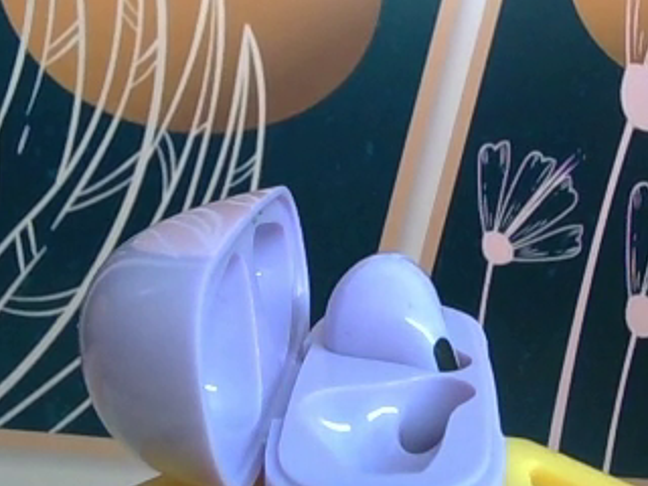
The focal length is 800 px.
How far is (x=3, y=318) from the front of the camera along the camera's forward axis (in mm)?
480

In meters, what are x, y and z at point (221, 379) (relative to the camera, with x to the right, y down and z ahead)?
(-0.008, 0.011, 0.067)

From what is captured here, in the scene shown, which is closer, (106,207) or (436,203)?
(106,207)

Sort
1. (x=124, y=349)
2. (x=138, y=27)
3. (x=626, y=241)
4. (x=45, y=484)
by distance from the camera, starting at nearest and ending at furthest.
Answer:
1. (x=124, y=349)
2. (x=138, y=27)
3. (x=45, y=484)
4. (x=626, y=241)

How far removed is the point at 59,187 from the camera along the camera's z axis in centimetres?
47.2

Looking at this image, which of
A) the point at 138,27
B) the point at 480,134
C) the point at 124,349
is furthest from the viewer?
the point at 480,134

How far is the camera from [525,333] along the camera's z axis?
1.937ft

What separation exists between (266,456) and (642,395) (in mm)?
637

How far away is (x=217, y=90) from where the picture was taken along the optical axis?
48.6 centimetres

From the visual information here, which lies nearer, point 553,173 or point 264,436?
point 264,436

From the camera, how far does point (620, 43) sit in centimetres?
56.2

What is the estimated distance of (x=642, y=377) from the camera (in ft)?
2.080

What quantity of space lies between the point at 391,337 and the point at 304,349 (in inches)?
0.40

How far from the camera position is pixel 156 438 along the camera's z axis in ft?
0.219

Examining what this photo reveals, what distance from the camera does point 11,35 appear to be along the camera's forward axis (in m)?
0.446

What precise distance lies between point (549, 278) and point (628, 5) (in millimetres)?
208

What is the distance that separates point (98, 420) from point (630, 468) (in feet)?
1.381

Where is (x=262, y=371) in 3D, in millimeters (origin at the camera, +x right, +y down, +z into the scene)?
(-6, 12, 76)

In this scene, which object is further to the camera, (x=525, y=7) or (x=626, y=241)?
(x=626, y=241)

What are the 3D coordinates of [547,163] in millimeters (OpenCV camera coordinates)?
(161, -58, 565)

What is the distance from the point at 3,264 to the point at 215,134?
0.143 meters

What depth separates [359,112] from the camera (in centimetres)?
51.5
